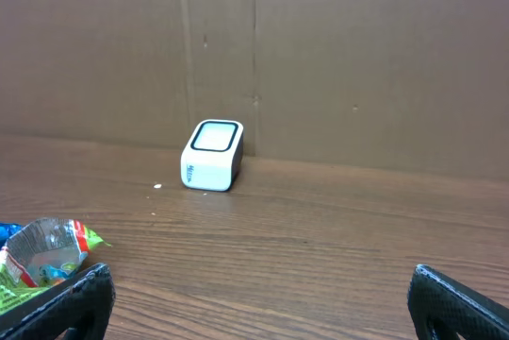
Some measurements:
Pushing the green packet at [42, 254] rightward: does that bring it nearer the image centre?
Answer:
yes
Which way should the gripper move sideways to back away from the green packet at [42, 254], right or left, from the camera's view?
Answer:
right
